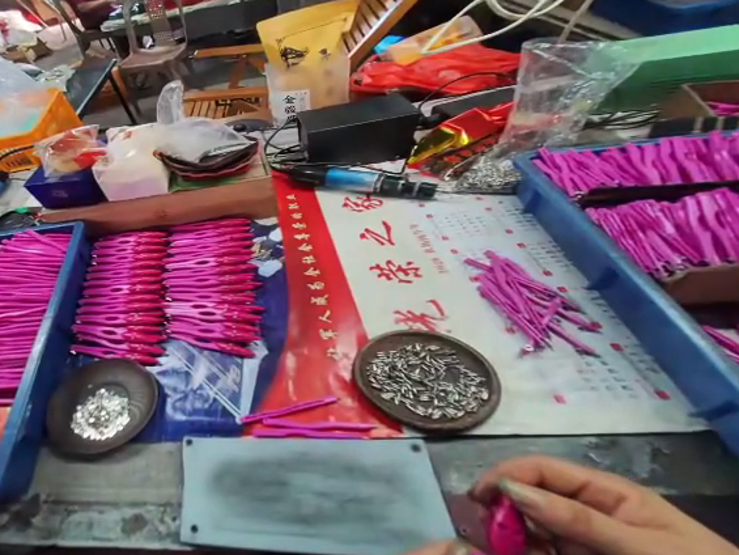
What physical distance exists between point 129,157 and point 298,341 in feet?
1.16

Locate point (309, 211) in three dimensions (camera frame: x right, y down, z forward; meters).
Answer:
(-0.082, -0.127, 0.616)

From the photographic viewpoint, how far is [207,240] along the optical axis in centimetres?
53.0

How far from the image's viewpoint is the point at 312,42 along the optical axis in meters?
0.74

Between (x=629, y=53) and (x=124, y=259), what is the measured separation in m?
0.64

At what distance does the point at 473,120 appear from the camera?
2.219 feet

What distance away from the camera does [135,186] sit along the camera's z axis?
47.3 cm

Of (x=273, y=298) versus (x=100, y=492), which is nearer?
(x=100, y=492)

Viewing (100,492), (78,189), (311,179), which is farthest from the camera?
(311,179)

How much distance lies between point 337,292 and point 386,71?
26.00 inches

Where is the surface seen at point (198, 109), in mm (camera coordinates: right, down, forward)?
(-610, -864, 1421)

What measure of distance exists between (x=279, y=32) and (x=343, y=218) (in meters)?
0.50

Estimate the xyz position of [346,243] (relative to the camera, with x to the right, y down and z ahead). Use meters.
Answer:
(-0.029, -0.058, 0.572)

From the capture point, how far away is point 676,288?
56.7cm

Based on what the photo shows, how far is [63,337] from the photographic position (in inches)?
15.91

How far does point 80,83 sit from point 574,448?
2.06 m

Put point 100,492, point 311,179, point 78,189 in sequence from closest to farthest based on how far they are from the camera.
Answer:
1. point 100,492
2. point 78,189
3. point 311,179

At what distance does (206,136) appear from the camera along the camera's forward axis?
0.48 m

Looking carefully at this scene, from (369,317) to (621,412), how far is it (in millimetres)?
205

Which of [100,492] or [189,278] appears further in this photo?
[189,278]

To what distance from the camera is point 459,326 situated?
0.50 metres

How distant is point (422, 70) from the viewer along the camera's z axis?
0.82m
